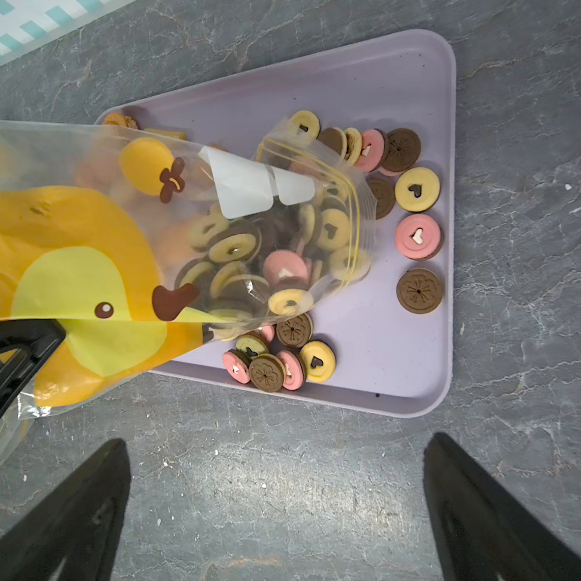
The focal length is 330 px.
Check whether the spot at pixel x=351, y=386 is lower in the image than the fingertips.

no

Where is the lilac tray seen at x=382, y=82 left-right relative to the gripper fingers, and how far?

right 0.088 meters

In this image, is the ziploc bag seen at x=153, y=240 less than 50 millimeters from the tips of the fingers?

no

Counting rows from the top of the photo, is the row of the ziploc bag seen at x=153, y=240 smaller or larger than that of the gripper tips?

smaller

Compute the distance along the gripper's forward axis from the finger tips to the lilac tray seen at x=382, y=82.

0.245 meters

